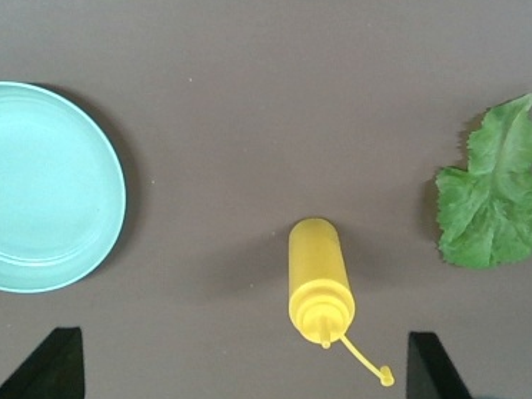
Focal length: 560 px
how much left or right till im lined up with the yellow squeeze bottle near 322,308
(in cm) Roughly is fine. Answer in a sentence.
Seen from the wrist camera, the yellow squeeze bottle near 322,308 is offset from the fingertips by 4 cm to the right.
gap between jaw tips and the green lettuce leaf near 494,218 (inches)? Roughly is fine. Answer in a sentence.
The gap between the jaw tips and the green lettuce leaf near 494,218 is about 16 in.
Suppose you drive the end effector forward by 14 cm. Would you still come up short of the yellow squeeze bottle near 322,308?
Yes
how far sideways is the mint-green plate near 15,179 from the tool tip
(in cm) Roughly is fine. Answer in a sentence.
The sideways correction needed to align the end effector with the mint-green plate near 15,179 is 24 cm to the left.
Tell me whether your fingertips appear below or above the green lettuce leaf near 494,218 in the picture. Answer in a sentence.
The fingertips appear below the green lettuce leaf near 494,218 in the picture.
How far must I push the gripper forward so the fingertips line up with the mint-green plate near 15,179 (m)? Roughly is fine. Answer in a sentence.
Moving straight along its axis, the tool tip reaches the level of the mint-green plate near 15,179 after 0.35 m.
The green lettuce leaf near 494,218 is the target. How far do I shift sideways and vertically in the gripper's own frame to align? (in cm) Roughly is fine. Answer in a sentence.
In the gripper frame, pointing the fingers straight at the green lettuce leaf near 494,218 calls for a shift of 21 cm to the right and 5 cm down.
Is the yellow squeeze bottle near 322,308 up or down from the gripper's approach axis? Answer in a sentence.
In the gripper's own frame, the vertical direction toward the yellow squeeze bottle near 322,308 is down.
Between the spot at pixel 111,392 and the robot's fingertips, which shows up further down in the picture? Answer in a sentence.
The spot at pixel 111,392 is further down in the picture.
